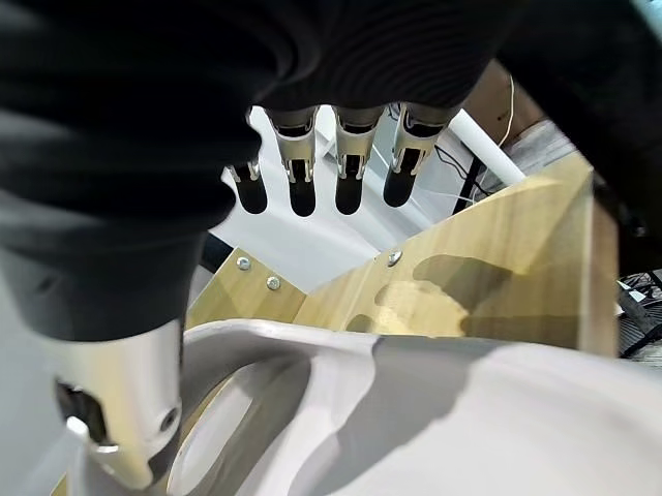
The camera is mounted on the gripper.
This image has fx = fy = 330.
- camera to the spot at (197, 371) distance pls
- 155 millimeters
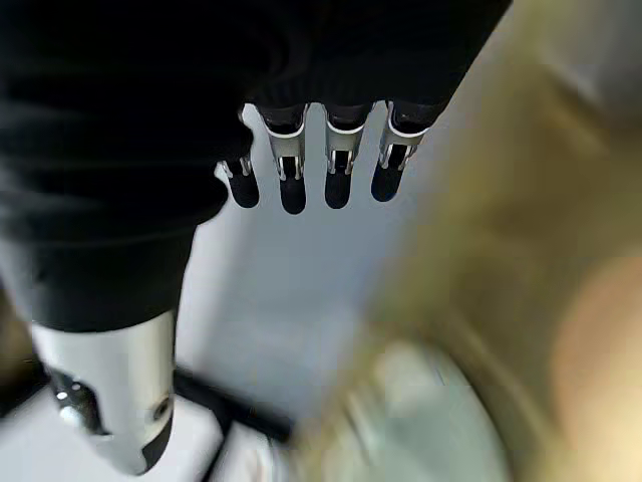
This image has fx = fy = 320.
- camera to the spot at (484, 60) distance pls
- 212 millimeters
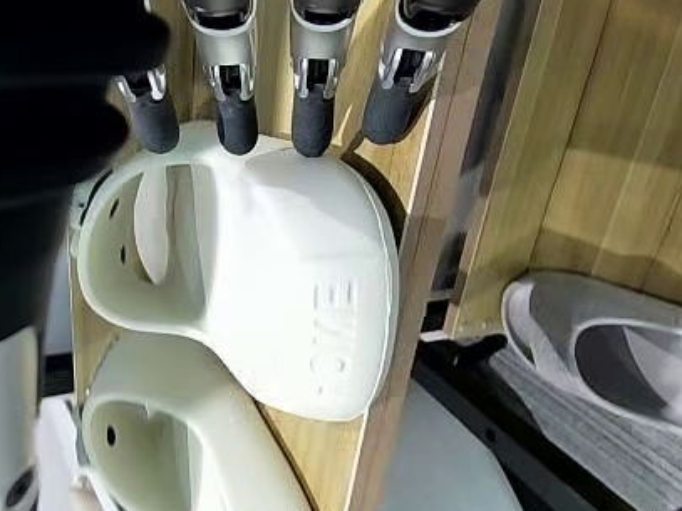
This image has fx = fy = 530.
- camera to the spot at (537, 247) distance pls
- 580 millimeters
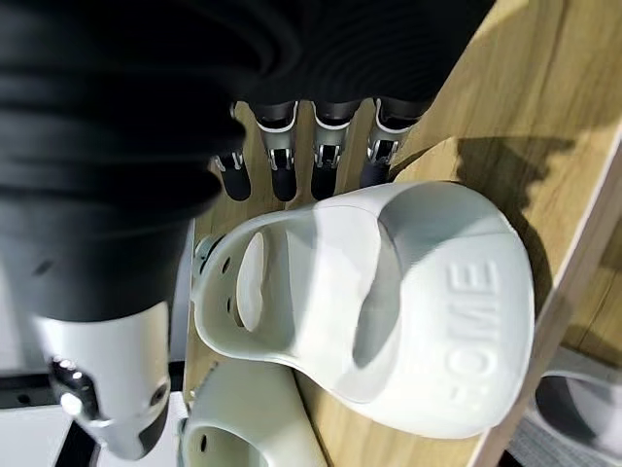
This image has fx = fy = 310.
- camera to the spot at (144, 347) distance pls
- 66 millimeters
